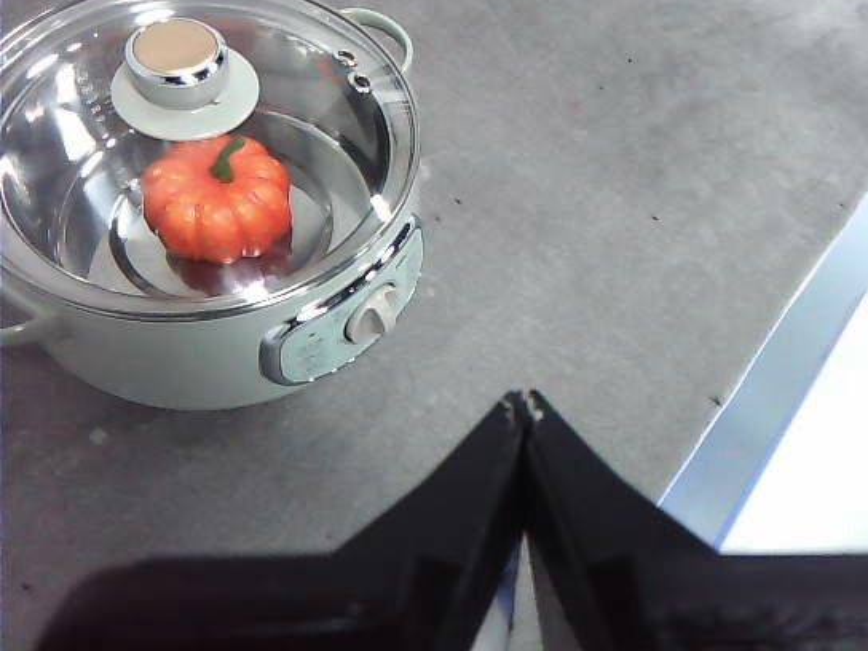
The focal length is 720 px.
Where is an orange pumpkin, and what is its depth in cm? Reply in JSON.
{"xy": [214, 195], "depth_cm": 39.4}
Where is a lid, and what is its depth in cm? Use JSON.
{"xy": [133, 69], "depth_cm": 35.3}
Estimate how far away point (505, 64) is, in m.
0.669
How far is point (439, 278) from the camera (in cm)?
54.0
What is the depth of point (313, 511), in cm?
44.4
